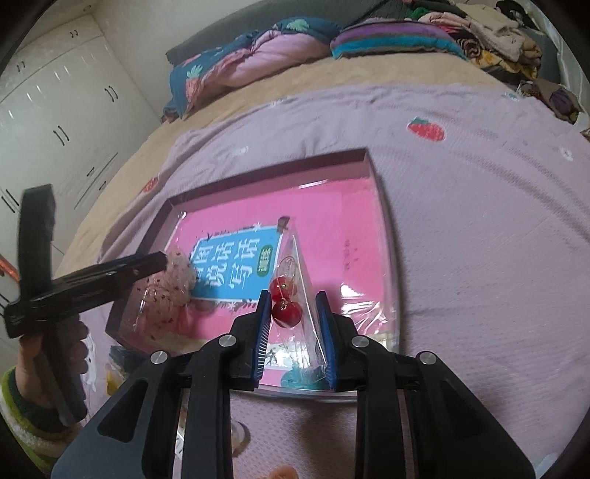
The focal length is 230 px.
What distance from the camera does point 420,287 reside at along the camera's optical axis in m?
0.151

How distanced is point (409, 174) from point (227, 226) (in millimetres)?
225

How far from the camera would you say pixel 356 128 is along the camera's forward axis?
0.309m

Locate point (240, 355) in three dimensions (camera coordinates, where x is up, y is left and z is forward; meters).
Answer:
(-0.041, 0.019, 0.073)

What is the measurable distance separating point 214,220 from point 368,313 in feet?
0.753

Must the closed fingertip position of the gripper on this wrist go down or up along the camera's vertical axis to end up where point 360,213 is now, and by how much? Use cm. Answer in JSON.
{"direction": "up", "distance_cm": 6.5}

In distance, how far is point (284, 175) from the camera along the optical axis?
0.265 metres

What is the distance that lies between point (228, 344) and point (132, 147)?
9.029ft

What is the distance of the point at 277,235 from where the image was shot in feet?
0.760

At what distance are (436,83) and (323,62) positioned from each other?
0.652 metres

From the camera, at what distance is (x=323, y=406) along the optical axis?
0.412 ft

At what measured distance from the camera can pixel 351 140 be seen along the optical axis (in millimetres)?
290

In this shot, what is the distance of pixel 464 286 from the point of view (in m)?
0.134

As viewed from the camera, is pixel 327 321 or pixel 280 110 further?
pixel 280 110

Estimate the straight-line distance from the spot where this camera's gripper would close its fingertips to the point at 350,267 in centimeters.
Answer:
7.3

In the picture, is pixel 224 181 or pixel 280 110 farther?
pixel 280 110

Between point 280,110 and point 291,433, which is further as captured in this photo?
point 280,110

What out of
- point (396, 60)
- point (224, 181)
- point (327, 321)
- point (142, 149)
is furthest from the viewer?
point (142, 149)

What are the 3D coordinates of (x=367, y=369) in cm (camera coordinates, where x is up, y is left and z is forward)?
(-4.1, -2.4, 6.1)

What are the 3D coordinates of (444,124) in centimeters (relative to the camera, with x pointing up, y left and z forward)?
(17.7, -22.8, 24.9)

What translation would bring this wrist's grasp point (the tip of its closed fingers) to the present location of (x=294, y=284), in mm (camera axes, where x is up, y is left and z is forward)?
(10, 0, 8)

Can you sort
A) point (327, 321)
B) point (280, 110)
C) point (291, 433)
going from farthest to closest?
point (280, 110), point (291, 433), point (327, 321)

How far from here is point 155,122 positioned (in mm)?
2131

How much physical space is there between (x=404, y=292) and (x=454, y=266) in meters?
0.049

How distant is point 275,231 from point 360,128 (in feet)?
0.701

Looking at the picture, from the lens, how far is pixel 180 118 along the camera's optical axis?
1081 mm

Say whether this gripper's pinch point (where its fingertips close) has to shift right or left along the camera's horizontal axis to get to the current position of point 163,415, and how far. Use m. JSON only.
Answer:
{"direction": "left", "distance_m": 0.039}
